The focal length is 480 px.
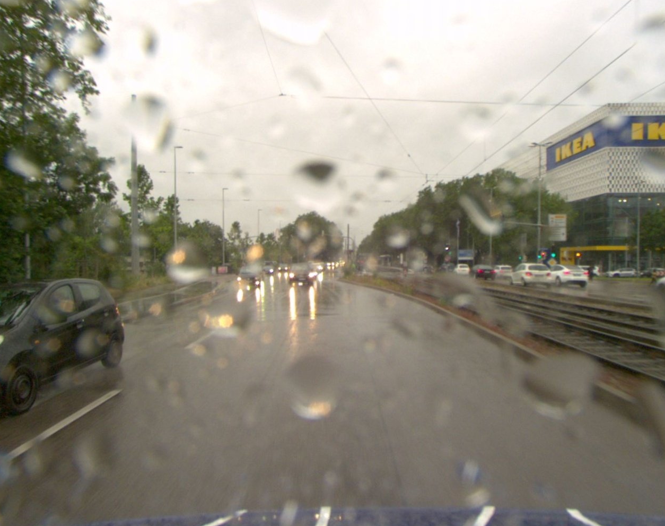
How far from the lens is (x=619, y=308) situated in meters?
18.0

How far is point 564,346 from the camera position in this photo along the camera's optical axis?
1131 cm

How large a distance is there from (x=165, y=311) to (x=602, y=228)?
39352 mm

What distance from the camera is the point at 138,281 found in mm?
28128

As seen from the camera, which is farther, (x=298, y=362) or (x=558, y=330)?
(x=558, y=330)

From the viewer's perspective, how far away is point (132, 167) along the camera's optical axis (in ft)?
101

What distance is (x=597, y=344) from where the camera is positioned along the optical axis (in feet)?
36.1

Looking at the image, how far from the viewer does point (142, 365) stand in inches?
322

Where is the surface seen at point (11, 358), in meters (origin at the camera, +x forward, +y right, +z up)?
(5.18, -3.48, -1.03)

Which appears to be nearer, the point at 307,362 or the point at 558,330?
the point at 307,362

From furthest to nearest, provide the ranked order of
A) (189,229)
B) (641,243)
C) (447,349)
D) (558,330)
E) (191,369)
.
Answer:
(641,243)
(189,229)
(558,330)
(447,349)
(191,369)

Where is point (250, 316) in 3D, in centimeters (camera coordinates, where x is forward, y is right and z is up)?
(1509, -260, -169)

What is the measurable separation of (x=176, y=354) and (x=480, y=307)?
1437 cm

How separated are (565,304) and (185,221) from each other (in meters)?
35.6

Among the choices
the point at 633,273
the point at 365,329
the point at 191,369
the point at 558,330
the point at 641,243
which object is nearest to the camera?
the point at 191,369

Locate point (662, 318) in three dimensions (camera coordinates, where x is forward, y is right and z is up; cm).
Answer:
(1563, 1055, -179)

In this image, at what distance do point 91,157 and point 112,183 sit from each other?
123 centimetres

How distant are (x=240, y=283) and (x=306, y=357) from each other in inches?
994

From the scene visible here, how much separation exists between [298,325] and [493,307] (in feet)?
34.7

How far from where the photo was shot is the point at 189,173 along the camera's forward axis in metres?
30.9

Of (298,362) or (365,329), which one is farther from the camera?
(365,329)

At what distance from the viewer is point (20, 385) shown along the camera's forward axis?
518cm

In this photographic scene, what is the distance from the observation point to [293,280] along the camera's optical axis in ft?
115
